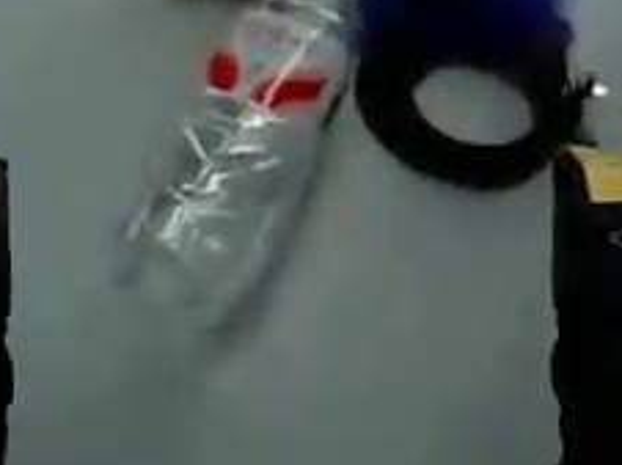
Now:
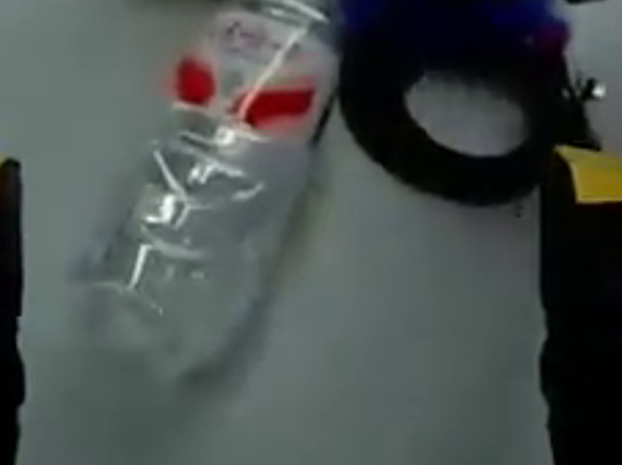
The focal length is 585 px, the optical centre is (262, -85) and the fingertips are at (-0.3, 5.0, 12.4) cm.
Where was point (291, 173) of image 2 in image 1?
[303, 151]
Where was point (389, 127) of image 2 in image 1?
[399, 118]
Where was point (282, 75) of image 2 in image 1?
[299, 68]
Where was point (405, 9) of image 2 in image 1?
[418, 11]
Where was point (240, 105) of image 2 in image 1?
[264, 94]
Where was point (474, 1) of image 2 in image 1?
[484, 3]
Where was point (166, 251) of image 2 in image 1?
[195, 213]
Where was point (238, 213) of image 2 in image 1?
[257, 183]
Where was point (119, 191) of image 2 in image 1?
[155, 162]
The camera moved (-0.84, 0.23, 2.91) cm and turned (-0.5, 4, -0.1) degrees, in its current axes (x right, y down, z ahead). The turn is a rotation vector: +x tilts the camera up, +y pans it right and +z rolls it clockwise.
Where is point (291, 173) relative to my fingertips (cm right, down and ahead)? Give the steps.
In image 1: (303, 151)
Lens distortion: large, but it has little effect on this depth
Without the rotation = (303, 151) rotated by (0.5, -4, 0.1) degrees = (262, 145)
Disparity in x = 262 - 291 = -29 px
Pixels from centre = 262 - 262 = 0 px
Depth = (focal length * move right - pixels from centre * move ahead) / disparity = (585 * (-0.84) - 0 * 2.91) / (-29) = (-491.4 - 0) / (-29) = -491.4 / (-29) = 16.9 cm
Right of the camera ~ 0.9 cm
Down from the camera ~ 8.0 cm
Offset = (right, down, depth) - fingertips = (0.9, 8.0, 16.9) - (-0.3, 5.0, 12.4) = (1.2, 3.0, 4.5) cm
Is that point where the fingertips would close? no
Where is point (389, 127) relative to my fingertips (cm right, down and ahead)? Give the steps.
In image 1: (399, 118)
Lens distortion: large, but it has little effect on this depth
Without the rotation = (399, 118) rotated by (0.5, -4, 0.1) degrees = (356, 110)
Disparity in x = 356 - 389 = -33 px
Pixels from centre = 356 - 262 = 94 px
Depth = (focal length * move right - pixels from centre * move ahead) / disparity = (585 * (-0.84) - 94 * 2.91) / (-33) = (-491.4 - 273.54) / (-33) = -764.94 / (-33) = 23.2 cm
Right of the camera ~ 5.3 cm
Down from the camera ~ 9.0 cm
Offset = (right, down, depth) - fingertips = (5.3, 9.0, 23.2) - (-0.3, 5.0, 12.4) = (5.6, 4.0, 10.8) cm
Is that point where the fingertips would close? no
